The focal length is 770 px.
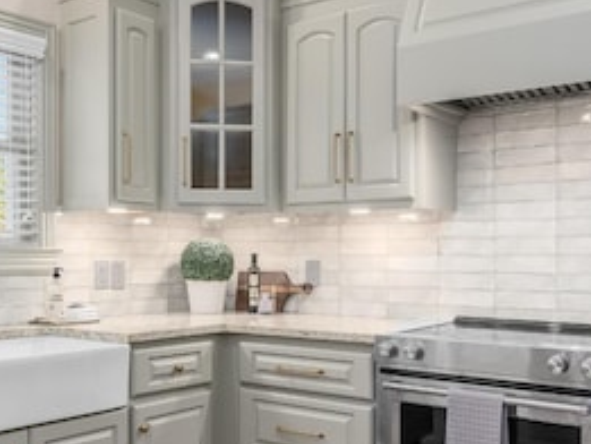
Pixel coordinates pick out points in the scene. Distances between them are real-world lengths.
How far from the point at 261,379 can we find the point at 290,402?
0.55ft

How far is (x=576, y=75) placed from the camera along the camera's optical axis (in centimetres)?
264

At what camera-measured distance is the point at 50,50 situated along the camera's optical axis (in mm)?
3412

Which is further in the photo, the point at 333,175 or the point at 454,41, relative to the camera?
the point at 333,175

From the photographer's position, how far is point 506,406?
252 centimetres

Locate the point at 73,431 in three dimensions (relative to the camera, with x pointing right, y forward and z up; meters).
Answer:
(-0.78, 2.63, -0.73)

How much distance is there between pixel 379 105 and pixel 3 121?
160 centimetres

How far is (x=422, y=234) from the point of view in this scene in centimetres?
350

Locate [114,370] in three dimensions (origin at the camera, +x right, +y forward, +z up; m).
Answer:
(-0.67, 2.80, -0.55)

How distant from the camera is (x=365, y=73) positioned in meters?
3.33

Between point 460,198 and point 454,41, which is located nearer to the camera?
point 454,41

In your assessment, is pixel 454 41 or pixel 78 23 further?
pixel 78 23

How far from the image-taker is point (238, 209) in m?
3.57

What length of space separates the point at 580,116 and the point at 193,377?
73.6 inches

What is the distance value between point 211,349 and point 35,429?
92cm

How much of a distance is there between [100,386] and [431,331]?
125 centimetres

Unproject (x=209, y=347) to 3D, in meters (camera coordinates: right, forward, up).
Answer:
(-0.37, 3.24, -0.54)

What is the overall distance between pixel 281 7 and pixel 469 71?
3.74ft

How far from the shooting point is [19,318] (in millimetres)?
3186

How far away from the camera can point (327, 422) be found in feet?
9.86

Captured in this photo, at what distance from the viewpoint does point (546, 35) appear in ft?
8.82
